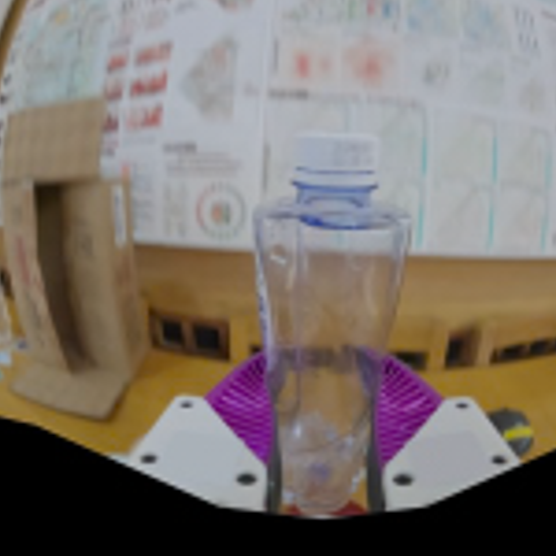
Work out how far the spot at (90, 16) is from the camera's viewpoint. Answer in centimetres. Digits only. 43.5
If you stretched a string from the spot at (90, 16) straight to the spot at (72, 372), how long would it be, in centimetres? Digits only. 71.2
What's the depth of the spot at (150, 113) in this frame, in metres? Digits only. 0.475
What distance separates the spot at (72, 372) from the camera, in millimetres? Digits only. 431
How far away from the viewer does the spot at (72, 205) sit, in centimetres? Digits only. 38.0
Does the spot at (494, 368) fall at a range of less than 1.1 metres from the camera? Yes.
